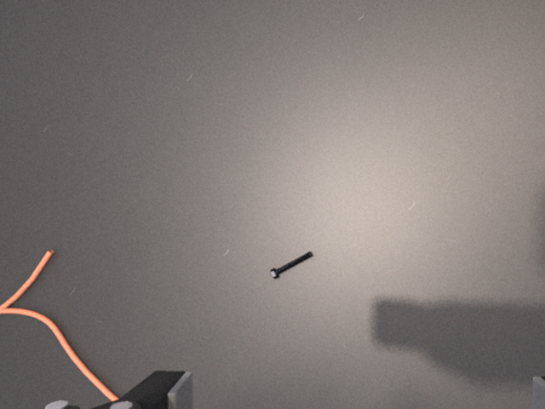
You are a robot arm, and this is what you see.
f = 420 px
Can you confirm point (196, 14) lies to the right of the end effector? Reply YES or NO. NO.
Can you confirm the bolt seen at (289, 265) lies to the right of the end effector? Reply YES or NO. NO.
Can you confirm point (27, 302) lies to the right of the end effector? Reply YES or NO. NO.
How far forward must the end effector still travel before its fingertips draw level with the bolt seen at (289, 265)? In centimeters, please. 23.1
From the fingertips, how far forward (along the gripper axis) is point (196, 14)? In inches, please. 10.7
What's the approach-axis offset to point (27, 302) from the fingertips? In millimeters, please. 296
